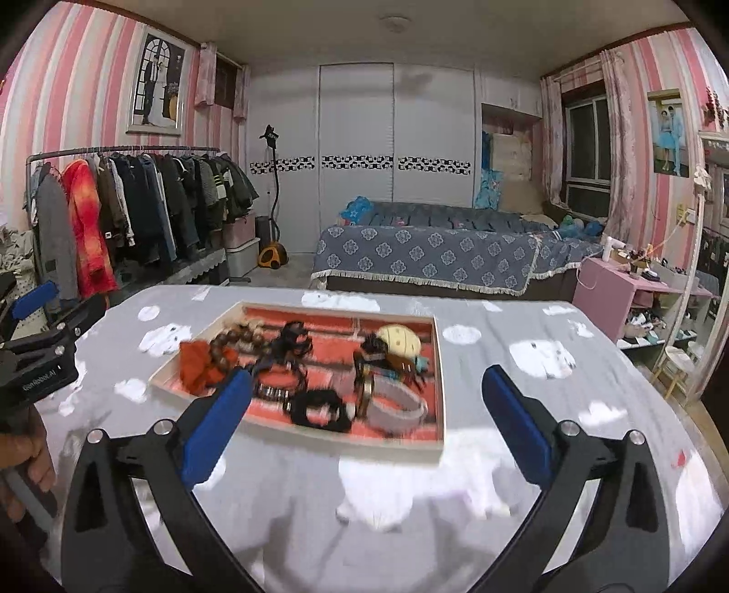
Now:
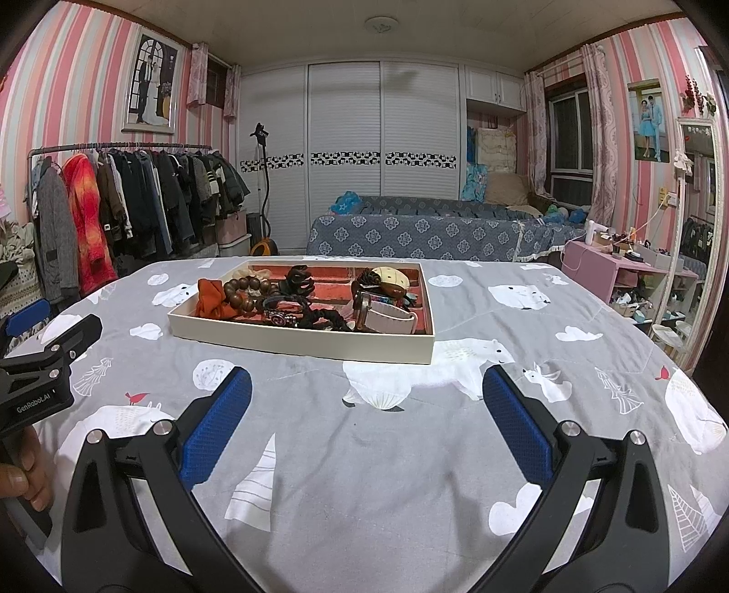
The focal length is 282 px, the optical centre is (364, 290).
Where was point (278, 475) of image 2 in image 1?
out of view
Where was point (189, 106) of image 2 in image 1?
[197, 106]
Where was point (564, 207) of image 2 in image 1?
[579, 218]
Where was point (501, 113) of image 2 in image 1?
[517, 119]
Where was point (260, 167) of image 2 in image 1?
[270, 169]
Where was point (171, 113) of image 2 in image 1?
[178, 114]
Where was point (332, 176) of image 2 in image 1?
[343, 180]
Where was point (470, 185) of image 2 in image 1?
[484, 192]
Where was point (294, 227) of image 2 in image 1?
[304, 230]
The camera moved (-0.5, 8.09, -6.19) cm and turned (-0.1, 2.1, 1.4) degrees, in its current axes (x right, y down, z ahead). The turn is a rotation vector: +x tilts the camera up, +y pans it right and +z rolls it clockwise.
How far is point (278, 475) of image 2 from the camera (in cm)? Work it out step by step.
Match in image 1: out of view, so can't triangulate
Estimated depth ≈ 15.2 cm
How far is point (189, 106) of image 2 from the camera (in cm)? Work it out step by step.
Match in image 1: (197, 106)
Lens distortion: too large to triangulate
Estimated depth ≈ 200.9 cm
